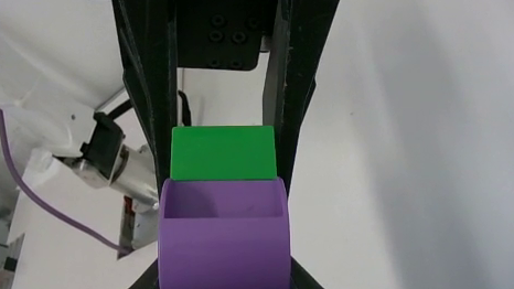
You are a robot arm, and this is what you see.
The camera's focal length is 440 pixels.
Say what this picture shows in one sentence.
A black robotic gripper holds a green block, with a purple block right next to it, above a pale surface.
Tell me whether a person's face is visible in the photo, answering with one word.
No
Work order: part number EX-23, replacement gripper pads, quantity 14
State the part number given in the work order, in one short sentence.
The part number is EX-23.
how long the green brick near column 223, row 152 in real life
~3.1 cm
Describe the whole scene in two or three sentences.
Two black gripper fingers reach down from the top of the view around a green block, and a purple block sits just below it at the bottom of the picture. On the left are some metallic and dark pieces of equipment and a thin purple cable. The rest of the background is a plain, pale surface with a soft grey shadow on the right.
